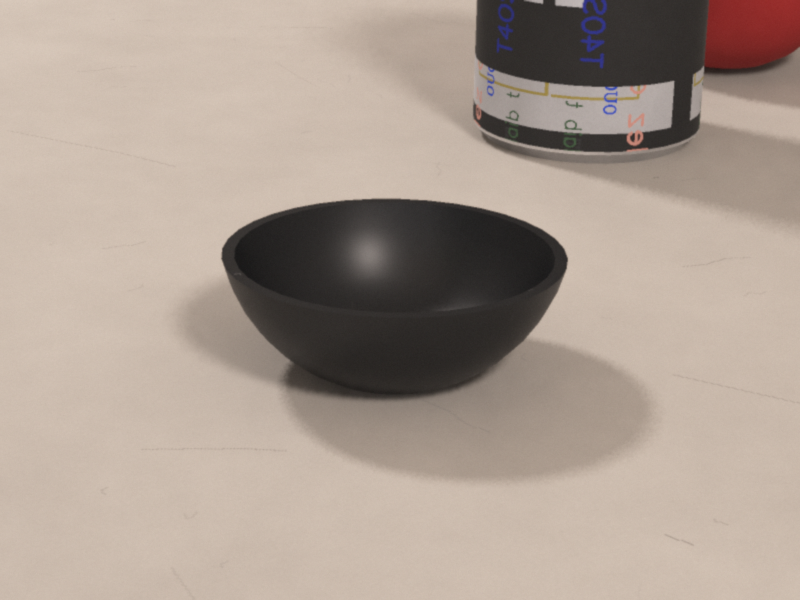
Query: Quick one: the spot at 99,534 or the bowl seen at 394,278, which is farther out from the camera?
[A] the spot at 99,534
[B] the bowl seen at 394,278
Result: B
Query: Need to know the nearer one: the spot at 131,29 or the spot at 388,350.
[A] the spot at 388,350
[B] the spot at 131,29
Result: A
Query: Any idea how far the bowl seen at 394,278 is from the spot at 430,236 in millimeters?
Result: 14mm
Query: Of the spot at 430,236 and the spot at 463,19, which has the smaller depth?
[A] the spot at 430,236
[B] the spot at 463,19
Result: A
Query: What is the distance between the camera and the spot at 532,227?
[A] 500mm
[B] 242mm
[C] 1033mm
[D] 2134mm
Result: A
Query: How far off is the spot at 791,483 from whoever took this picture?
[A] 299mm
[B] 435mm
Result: B
